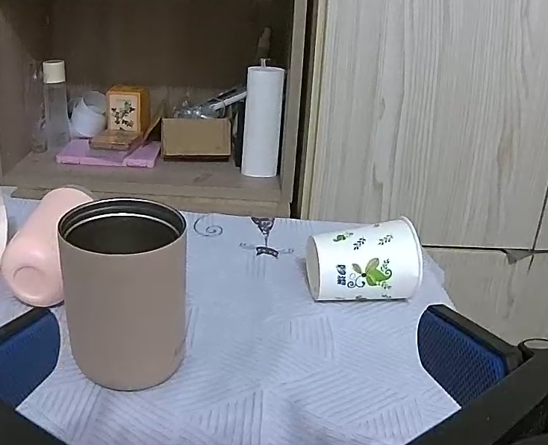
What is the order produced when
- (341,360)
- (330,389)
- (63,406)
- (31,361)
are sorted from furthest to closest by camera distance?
(341,360) → (330,389) → (63,406) → (31,361)

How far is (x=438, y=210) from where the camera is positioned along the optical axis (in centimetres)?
82.1

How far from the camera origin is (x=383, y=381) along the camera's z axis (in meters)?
0.36

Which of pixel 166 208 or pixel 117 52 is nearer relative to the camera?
pixel 166 208

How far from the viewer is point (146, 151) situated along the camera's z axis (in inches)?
37.39

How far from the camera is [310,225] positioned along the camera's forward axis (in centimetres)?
57.6

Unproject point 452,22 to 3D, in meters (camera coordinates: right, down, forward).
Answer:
(0.248, -0.269, 0.700)

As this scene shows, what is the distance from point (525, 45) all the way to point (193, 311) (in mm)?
605

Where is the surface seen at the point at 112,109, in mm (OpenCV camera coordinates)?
(-300, -209, 990)

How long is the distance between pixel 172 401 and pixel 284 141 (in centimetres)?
59.5

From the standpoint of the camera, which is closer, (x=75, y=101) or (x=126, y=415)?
(x=126, y=415)

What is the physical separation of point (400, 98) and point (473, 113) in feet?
0.37

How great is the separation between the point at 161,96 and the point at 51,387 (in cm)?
82.4

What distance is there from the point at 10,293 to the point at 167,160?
0.57 m

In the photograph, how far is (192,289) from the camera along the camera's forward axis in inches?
17.76

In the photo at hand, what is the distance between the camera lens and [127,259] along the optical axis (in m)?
0.29

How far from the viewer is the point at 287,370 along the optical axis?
369 mm

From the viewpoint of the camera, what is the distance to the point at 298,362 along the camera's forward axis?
1.240ft

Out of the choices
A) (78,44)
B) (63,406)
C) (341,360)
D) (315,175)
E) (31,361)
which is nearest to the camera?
(31,361)

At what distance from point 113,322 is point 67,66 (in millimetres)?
869

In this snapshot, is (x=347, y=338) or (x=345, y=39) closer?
(x=347, y=338)

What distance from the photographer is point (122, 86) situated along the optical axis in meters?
1.01

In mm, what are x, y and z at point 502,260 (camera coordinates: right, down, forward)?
(378, 67, 868)
